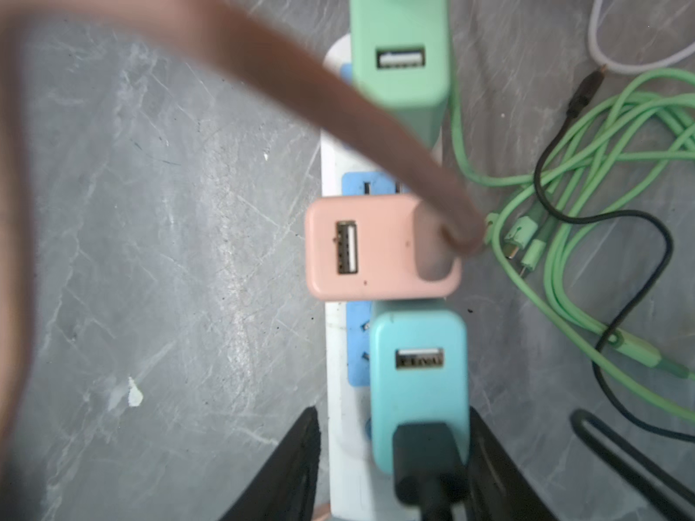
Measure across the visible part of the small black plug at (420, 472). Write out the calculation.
True span ≈ 1.6 cm
Edge pixels: (392, 473), (466, 472)
Apparent span = sqrt((466 - 392)^2 + (473 - 472)^2) = 74 px
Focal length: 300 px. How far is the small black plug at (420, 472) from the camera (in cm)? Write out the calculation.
Depth = focal length * true span / apparent span = 300 * 1.6 / 74 = 6.5 cm
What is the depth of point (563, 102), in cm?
15.2
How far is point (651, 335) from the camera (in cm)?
15.4
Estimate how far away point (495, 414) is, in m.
0.15
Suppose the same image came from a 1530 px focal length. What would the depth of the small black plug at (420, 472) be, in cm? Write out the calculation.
Depth = focal length * true span / apparent span = 1530 * 1.6 / 74 = 33.1 cm
